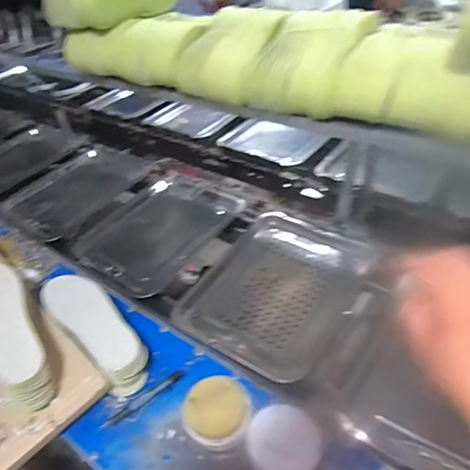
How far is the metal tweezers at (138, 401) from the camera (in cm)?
69.4
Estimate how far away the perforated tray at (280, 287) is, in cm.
79.4
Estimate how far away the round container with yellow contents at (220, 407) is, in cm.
63.6
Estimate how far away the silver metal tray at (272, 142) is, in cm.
120.4
